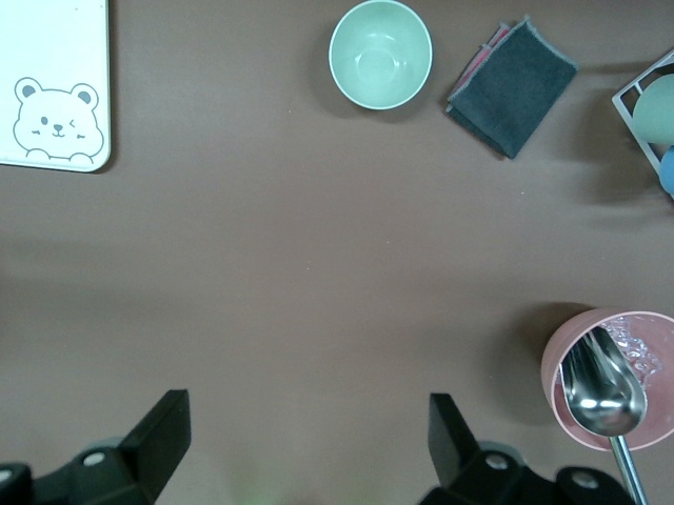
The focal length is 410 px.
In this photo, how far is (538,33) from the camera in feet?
1.665

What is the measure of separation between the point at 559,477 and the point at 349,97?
459 millimetres

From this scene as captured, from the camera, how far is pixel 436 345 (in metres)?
0.590

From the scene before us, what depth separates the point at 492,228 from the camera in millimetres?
558

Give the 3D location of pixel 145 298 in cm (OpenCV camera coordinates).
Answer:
(-27.4, 6.2, 57.4)

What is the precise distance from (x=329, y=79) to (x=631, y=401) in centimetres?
56.8

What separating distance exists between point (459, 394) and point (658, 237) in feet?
1.164

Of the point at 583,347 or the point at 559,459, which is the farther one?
the point at 559,459

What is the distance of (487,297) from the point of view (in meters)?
0.577

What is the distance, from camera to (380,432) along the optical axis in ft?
2.023

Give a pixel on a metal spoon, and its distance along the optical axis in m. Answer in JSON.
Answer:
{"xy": [602, 392], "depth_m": 0.535}

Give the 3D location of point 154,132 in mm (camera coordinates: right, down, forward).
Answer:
(-243, -160, 530)

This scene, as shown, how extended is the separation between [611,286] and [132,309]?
0.683 m

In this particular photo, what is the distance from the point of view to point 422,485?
0.633 m

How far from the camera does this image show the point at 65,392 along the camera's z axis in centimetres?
60.1

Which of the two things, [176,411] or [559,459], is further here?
[559,459]

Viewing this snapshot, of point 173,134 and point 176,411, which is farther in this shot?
point 173,134

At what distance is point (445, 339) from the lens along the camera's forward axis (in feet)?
1.932
